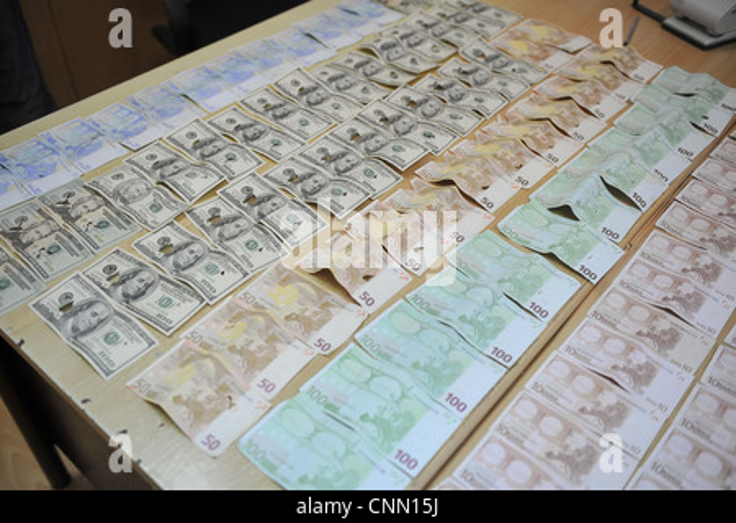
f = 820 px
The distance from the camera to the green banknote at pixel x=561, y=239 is 960 mm.
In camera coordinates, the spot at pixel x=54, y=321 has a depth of 848 mm.
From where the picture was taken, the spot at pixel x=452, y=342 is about 856 mm away.
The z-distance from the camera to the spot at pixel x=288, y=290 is 890 mm.
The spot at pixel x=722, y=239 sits 988 mm from the camera.
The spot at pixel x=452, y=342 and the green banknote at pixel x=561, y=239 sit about 206 mm from each other.
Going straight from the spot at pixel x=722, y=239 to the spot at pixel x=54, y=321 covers 771 mm.
